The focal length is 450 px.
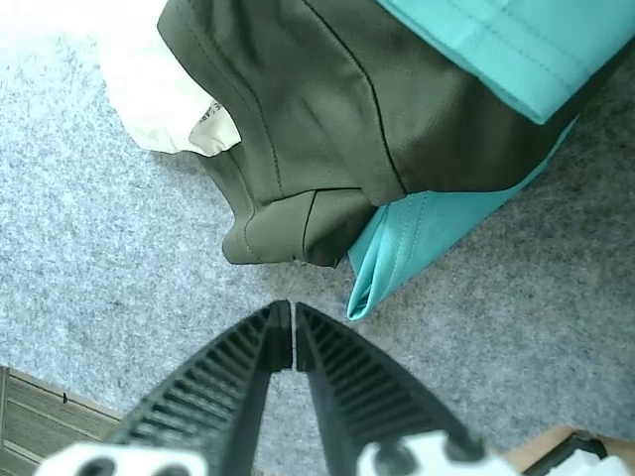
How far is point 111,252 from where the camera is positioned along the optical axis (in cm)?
26.3

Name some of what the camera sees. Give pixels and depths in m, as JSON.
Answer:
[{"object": "brown shirt", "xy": [328, 110], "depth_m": 0.171}]

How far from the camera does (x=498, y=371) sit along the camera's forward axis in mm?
203

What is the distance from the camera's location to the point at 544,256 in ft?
0.638

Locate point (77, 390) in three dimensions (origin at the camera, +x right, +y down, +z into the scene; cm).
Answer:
(-14.3, 9.7, 28.2)

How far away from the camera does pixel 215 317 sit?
0.815 feet

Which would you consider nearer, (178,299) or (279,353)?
(279,353)

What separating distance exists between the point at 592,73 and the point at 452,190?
0.055m

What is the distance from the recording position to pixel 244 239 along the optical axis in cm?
20.6

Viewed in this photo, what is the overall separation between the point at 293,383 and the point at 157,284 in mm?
95

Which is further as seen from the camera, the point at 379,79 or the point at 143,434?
the point at 379,79

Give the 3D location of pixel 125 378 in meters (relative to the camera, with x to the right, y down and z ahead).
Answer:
(-0.109, 0.086, 0.271)

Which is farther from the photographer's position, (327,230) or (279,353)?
(327,230)

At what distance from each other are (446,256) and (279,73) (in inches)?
4.26

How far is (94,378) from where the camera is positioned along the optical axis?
277mm

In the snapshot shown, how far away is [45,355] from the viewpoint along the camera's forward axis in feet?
0.939

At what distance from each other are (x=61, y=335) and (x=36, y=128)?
0.126 meters

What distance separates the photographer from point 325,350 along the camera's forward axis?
0.111 metres
